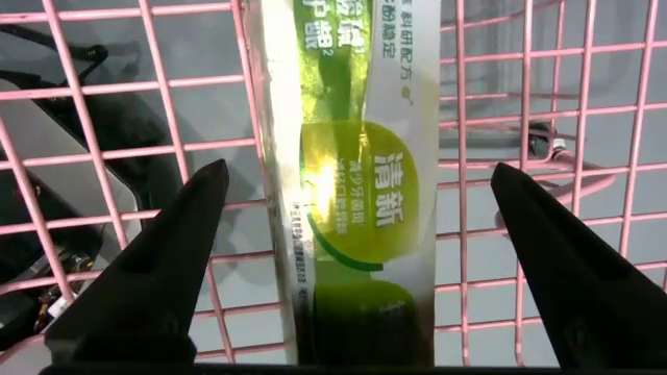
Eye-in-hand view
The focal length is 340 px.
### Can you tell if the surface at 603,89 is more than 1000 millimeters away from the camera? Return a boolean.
False

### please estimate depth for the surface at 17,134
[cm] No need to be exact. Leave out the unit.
49

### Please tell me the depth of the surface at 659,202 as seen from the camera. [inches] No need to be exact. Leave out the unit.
29

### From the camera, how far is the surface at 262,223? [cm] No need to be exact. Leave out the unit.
74

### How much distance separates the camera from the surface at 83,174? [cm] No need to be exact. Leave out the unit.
50

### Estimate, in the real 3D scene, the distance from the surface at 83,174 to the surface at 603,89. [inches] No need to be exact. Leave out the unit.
38

